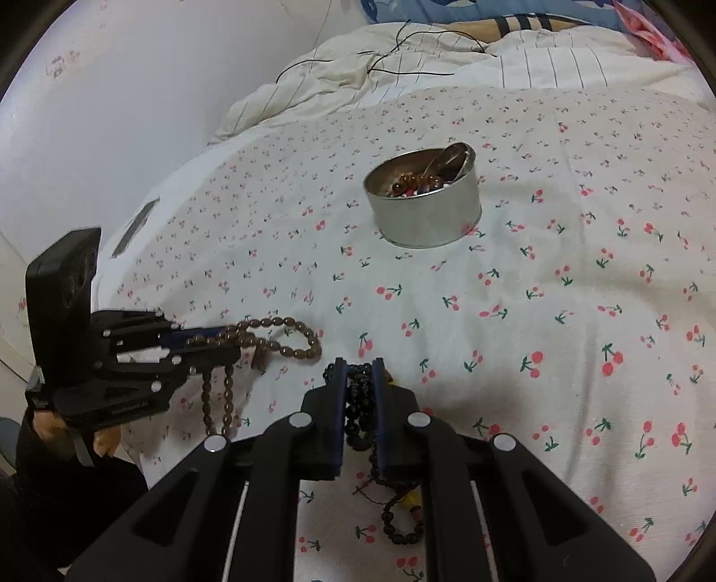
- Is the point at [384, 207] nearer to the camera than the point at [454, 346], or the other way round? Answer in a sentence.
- The point at [454, 346] and the point at [384, 207] differ in depth, and the closer of them is the point at [454, 346].
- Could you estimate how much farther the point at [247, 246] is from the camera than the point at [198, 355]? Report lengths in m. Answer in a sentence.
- Along the depth axis, the point at [247, 246] lies beyond the point at [198, 355] by 0.168 meters.
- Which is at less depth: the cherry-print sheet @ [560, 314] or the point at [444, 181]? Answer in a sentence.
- Checking the cherry-print sheet @ [560, 314] against the point at [444, 181], the one with less depth is the cherry-print sheet @ [560, 314].
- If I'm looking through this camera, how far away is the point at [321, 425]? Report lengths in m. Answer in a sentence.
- The distance between the lens and the point at [321, 425] is 0.077 meters.
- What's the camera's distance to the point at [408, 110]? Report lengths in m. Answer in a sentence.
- Relative to the camera, the point at [408, 110] sits at a depth of 0.395 meters.
